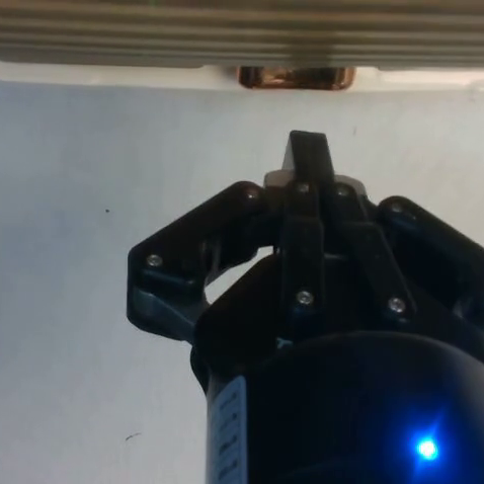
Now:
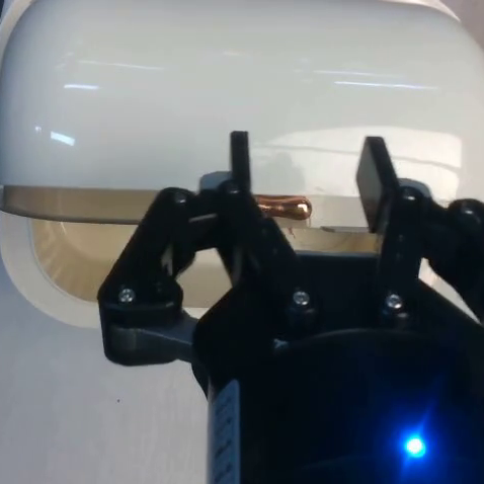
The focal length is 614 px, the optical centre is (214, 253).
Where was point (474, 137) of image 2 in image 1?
out of view
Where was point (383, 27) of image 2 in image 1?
out of view
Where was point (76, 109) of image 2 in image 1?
out of view
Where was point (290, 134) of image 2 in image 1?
out of view
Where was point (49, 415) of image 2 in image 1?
[5, 229]
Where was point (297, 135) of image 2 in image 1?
out of view
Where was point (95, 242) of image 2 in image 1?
out of view
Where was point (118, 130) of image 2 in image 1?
out of view
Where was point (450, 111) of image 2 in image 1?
out of view
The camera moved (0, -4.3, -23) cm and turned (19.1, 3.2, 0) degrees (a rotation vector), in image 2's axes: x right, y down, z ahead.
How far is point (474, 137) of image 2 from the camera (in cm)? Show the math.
Same point in image 1: out of view, so can't triangulate
Estimated depth ≈ 35.5 cm
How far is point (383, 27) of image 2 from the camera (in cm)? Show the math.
Same point in image 1: out of view, so can't triangulate
Estimated depth ≈ 34.8 cm
